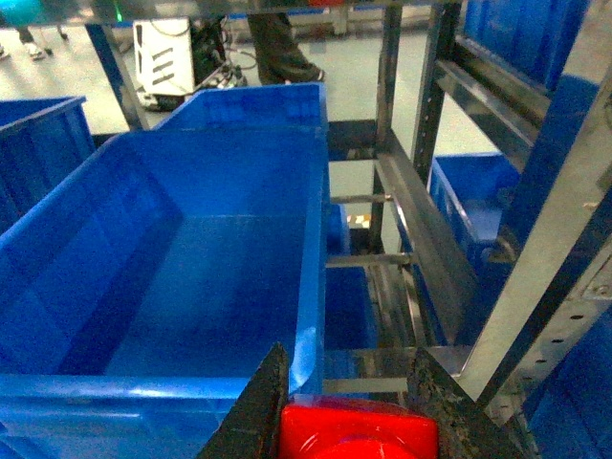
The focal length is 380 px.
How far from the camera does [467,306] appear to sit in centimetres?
44.2

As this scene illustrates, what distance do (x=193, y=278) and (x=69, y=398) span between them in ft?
1.084

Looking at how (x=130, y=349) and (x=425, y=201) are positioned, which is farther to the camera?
(x=425, y=201)

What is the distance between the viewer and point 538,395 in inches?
23.69

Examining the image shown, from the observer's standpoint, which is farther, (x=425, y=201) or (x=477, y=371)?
(x=425, y=201)

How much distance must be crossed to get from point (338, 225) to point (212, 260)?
553 millimetres

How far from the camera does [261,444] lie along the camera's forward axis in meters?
0.065

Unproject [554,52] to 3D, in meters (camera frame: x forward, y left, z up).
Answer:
(0.511, -0.321, 0.252)

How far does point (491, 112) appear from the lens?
0.564m

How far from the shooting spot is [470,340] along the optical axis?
40.0 cm

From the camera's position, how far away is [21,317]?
15.78 inches

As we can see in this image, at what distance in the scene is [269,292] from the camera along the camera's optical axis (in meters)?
0.530

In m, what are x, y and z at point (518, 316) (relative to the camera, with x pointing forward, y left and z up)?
(0.349, -0.187, -0.071)

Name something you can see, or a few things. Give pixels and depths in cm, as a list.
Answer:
- red block (360,432): 7.2 cm
- shelf (535,259): 28.7 cm

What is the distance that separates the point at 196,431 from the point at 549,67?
1.986 feet

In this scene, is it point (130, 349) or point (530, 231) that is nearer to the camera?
point (530, 231)

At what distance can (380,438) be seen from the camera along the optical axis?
0.072 metres

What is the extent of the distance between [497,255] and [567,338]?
7.11 inches
